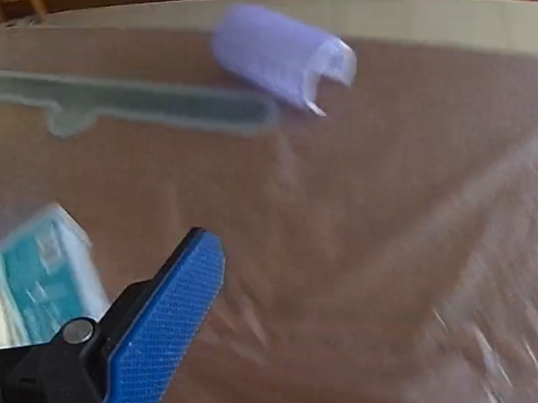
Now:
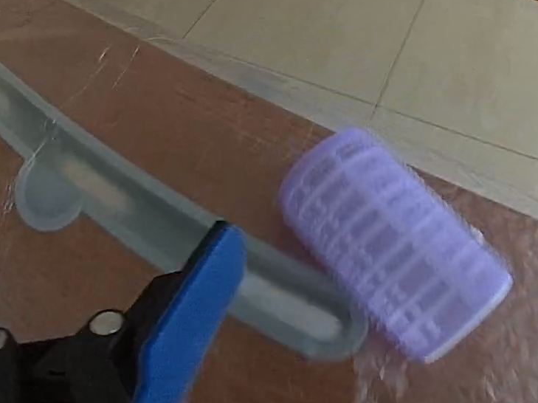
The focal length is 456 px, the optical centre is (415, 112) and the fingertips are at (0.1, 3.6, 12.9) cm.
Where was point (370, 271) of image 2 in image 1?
[268, 61]
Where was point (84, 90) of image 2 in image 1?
[80, 60]
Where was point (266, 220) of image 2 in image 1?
[210, 72]
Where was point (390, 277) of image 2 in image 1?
[279, 58]
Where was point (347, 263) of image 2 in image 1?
[256, 62]
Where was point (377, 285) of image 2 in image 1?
[274, 67]
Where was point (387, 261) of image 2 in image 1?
[274, 53]
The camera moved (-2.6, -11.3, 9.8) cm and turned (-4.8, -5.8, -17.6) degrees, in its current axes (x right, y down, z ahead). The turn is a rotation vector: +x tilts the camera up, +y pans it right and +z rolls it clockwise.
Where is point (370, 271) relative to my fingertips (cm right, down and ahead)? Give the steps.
Match in image 1: (268, 61)
Lens distortion: small
Without the rotation = (268, 61) rotated by (4.8, 5.8, 17.6) degrees = (343, -11)
Parallax in y = -11 − 271 = -282 px
Pixels from centre = -11 − 112 = -123 px
Depth = (focal length × move down − pixels from centre × move ahead) ÷ parallax = (456 × (-11.3) − (-123) × 9.8) ÷ (-282) = (-5152.8 − (-1205.4)) ÷ (-282) = -3947.4 ÷ (-282) = 14.0 cm
Right of the camera ≈ -1.4 cm
Down from the camera ≈ 5.1 cm
Offset = (right, down, depth) − fingertips = (-1.4, 5.1, 14.0) − (0.1, 3.6, 12.9) = (-1.5, 1.5, 1.1) cm
Would closing now pinch that exact spot? maybe
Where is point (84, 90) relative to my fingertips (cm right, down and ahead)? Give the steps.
Match in image 1: (80, 60)
Lens distortion: too large to triangulate
Depth ≈ 17.4 cm
Right of the camera ≈ -15.7 cm
Down from the camera ≈ -1.1 cm
Offset = (right, down, depth) − fingertips = (-15.7, -1.1, 17.4) − (0.1, 3.6, 12.9) = (-15.8, -4.7, 4.5) cm
Would closing now pinch that exact spot? no
